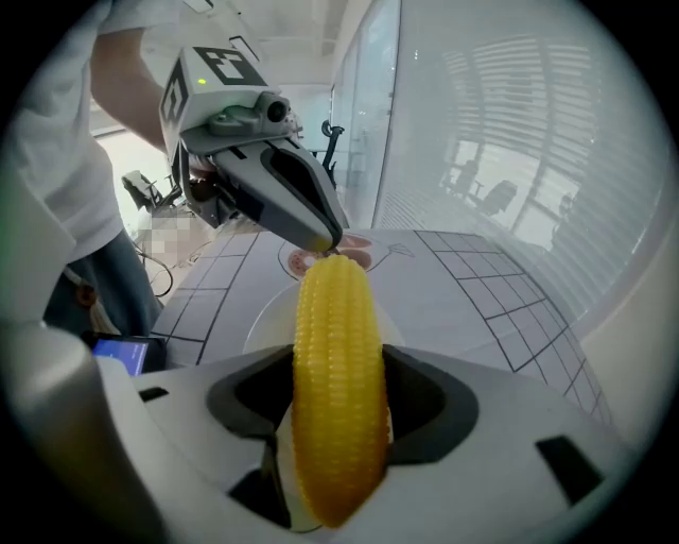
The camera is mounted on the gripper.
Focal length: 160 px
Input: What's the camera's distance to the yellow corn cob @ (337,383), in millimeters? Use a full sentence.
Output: The yellow corn cob @ (337,383) lies at roughly 63 mm from the camera.
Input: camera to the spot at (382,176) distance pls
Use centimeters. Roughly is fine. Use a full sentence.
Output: The estimated depth of the spot at (382,176) from the camera is 91 cm.
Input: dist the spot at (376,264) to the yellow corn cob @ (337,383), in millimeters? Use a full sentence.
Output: Measured point to point, the spot at (376,264) and the yellow corn cob @ (337,383) are 172 mm apart.
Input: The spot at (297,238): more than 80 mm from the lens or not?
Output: yes
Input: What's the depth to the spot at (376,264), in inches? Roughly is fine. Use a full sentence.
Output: The distance from the camera to the spot at (376,264) is 9 in.
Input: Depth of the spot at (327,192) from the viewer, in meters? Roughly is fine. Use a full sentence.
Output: The range from the camera to the spot at (327,192) is 0.13 m.
